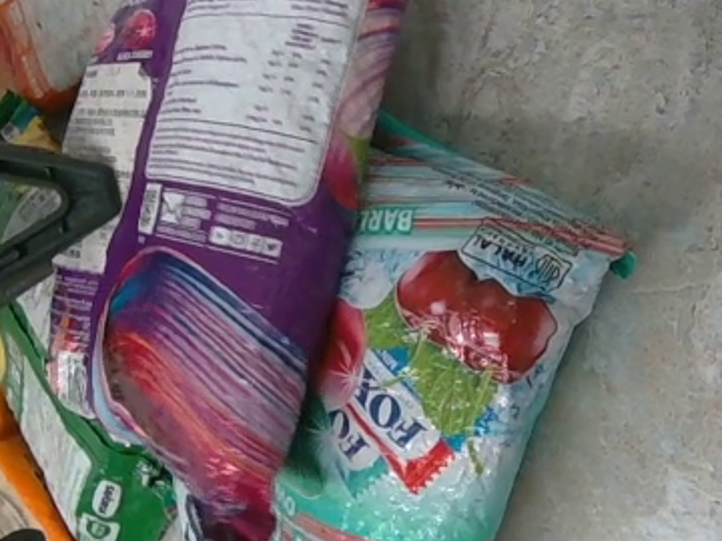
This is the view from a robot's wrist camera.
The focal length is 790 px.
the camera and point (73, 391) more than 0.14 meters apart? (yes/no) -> yes
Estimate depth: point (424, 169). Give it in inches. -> 6.7 inches
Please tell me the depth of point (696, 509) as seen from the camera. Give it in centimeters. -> 15.3 centimeters
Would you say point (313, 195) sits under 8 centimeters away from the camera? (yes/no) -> no
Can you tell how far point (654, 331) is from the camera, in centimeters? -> 15.8 centimeters
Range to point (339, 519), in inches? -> 6.8 inches
